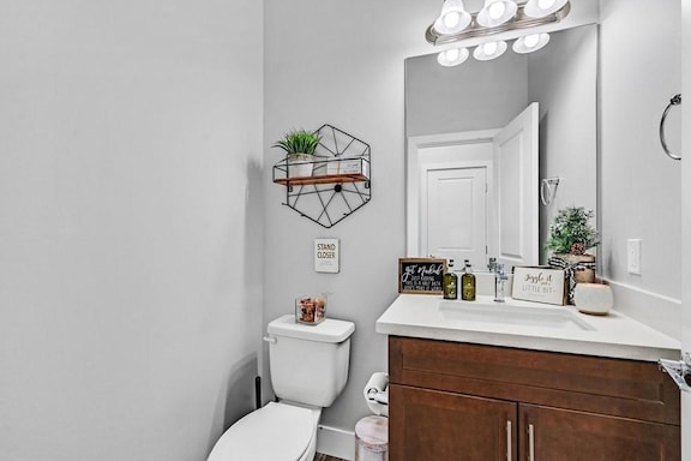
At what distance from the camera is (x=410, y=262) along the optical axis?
168 centimetres

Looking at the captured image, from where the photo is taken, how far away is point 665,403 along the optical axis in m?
0.87

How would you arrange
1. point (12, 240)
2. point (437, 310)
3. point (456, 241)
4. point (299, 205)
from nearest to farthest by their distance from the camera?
point (12, 240) → point (437, 310) → point (456, 241) → point (299, 205)

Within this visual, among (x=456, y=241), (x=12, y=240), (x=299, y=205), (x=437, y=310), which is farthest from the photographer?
(x=299, y=205)

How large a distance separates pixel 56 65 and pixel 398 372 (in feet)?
4.69

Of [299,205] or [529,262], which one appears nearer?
[529,262]

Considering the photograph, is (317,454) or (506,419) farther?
(317,454)

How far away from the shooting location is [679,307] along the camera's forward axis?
0.91 m

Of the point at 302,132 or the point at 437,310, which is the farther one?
the point at 302,132

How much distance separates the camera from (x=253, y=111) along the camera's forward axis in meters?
1.99

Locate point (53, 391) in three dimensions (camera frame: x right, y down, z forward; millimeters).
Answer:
(-871, 482, 1070)

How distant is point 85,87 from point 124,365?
953 mm

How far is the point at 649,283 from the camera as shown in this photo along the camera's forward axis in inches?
42.1

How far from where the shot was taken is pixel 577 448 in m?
0.94

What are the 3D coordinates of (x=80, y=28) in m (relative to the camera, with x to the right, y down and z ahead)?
(-0.85, -0.65, 1.15)

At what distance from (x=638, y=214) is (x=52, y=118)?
187 cm

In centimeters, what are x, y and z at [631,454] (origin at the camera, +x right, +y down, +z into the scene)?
(75, 58, 89)

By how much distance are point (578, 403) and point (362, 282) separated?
1069mm

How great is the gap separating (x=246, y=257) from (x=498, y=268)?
1.28 metres

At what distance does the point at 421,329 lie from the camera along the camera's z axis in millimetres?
1121

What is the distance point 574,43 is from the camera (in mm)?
1446

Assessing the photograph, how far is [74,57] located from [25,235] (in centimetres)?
58

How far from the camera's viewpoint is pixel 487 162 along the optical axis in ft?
5.20
